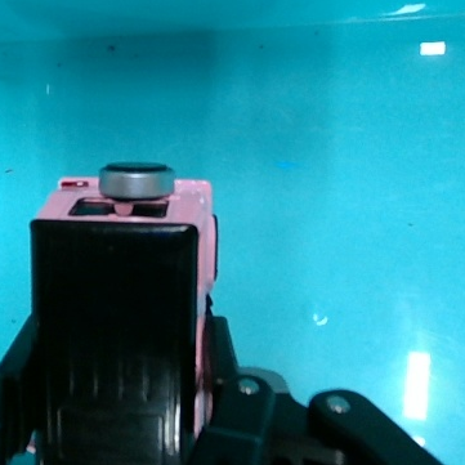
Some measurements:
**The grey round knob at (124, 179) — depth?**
The grey round knob at (124, 179) sits about 0.138 metres away.

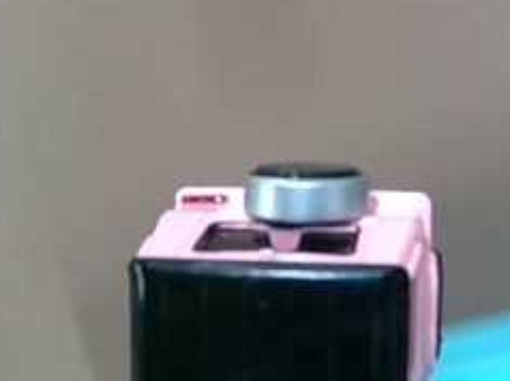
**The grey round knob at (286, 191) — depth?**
The grey round knob at (286, 191) sits about 0.142 metres away.

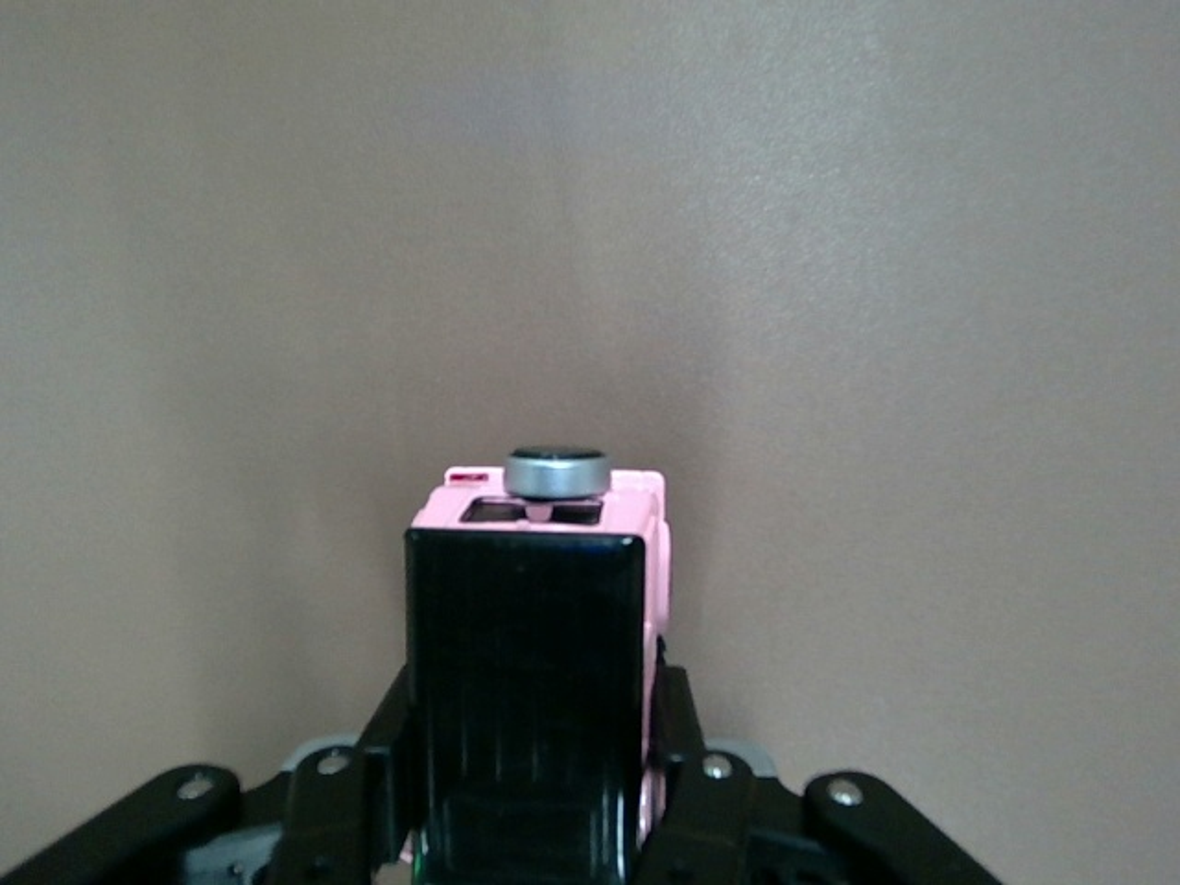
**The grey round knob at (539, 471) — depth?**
The grey round knob at (539, 471) sits about 0.132 metres away.

